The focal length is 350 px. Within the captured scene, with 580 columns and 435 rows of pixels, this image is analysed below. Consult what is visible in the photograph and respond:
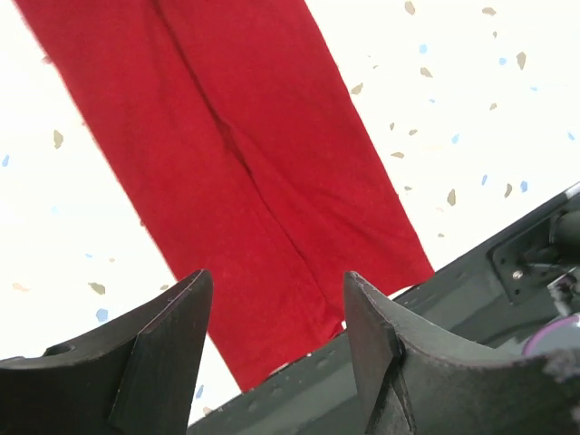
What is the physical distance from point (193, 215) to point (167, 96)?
0.112m

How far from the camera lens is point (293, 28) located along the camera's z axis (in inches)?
13.68

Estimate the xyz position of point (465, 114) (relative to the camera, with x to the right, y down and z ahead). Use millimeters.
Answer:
(189, -118, 391)

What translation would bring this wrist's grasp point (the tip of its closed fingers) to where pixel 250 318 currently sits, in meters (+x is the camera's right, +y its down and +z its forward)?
(-0.036, 0.071, 0.195)

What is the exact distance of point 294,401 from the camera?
35.5cm

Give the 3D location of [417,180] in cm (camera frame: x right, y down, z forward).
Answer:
(13.1, -4.3, 38.1)

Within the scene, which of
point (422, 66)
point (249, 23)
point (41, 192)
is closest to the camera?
point (41, 192)

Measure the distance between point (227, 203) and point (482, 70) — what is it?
1.051 feet

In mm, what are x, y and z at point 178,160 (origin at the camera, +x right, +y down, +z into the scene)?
(-110, -56, 330)

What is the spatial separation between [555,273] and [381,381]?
16.45 inches

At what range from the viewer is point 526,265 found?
39.4 cm

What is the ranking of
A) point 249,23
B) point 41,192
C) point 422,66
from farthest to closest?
1. point 422,66
2. point 249,23
3. point 41,192

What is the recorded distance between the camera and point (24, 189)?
30.9 centimetres

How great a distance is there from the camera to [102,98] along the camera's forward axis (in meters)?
0.316

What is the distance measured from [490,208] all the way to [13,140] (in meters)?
0.483

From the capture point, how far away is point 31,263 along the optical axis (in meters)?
0.311

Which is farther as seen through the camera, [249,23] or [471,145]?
[471,145]

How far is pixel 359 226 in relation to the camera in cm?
36.4

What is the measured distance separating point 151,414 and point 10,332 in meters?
0.316

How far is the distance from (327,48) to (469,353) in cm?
35.1

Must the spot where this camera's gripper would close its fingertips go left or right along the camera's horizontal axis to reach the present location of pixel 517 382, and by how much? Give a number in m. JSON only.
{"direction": "right", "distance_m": 0.034}

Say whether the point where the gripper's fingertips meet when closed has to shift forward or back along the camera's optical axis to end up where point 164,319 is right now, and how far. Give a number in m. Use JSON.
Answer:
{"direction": "back", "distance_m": 0.055}

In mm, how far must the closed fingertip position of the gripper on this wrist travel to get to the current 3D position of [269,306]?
208

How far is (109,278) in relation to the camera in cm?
32.4

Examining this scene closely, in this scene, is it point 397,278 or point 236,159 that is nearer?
point 236,159

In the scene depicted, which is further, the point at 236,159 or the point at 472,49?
the point at 472,49

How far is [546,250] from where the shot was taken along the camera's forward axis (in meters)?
0.396
